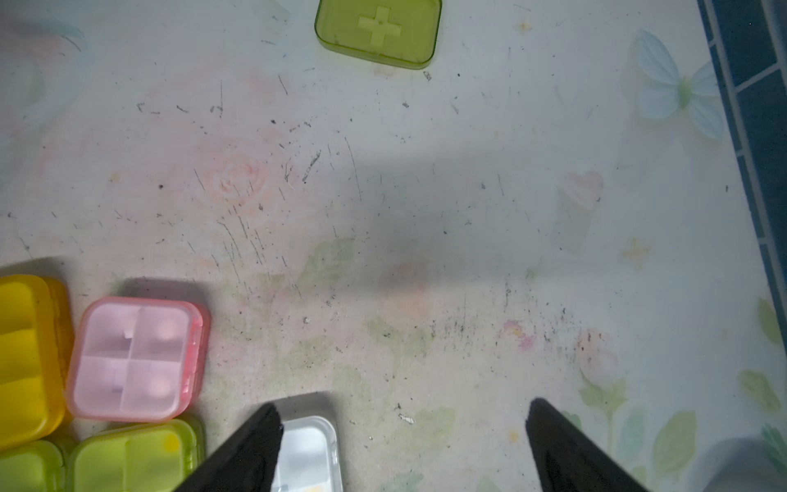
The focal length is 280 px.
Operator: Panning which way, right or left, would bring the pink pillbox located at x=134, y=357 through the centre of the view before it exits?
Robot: left
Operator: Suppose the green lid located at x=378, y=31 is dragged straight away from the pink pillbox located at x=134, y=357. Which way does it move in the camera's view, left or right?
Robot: right
